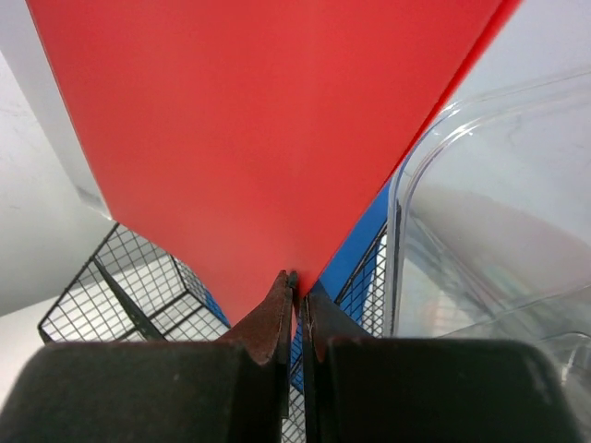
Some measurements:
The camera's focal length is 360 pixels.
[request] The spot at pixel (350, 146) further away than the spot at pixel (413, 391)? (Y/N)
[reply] Y
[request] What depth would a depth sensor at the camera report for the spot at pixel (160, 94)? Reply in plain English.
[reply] The depth of the spot at pixel (160, 94) is 14.8 centimeters.
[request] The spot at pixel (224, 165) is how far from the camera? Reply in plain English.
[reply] Looking through the camera, the spot at pixel (224, 165) is about 14.4 centimeters away.
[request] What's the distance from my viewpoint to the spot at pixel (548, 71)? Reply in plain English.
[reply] The distance from the camera to the spot at pixel (548, 71) comes out to 33.1 centimeters.
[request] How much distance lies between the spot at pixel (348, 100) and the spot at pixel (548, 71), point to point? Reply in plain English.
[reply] Measured in 3D, the distance from the spot at pixel (348, 100) to the spot at pixel (548, 71) is 33.3 centimeters.
